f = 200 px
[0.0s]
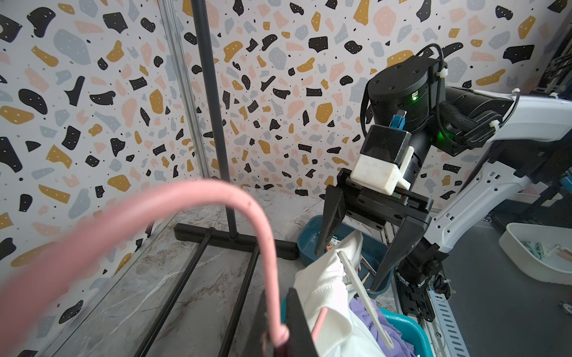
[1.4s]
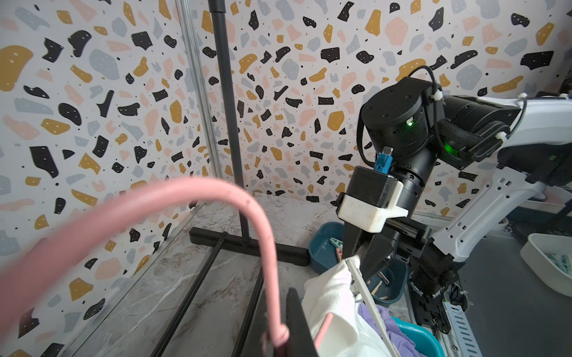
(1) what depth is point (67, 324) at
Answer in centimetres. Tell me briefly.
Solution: Point (67, 324) appears at a camera distance of 43.0 cm.
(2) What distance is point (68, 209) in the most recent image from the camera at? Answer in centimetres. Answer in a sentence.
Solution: The camera depth at point (68, 209) in the most recent image is 41.5 cm.
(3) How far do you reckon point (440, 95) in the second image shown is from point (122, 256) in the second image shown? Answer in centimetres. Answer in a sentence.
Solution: Point (440, 95) in the second image shown and point (122, 256) in the second image shown are 73.4 cm apart.
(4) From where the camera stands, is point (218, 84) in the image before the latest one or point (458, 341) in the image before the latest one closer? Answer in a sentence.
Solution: Comparing point (218, 84) in the image before the latest one and point (458, 341) in the image before the latest one, the smaller distance from the camera belongs to point (458, 341) in the image before the latest one.
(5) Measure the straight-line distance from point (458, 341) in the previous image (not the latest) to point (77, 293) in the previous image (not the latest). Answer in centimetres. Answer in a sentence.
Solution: Measured in 3D, the distance from point (458, 341) in the previous image (not the latest) to point (77, 293) in the previous image (not the latest) is 86.9 cm.
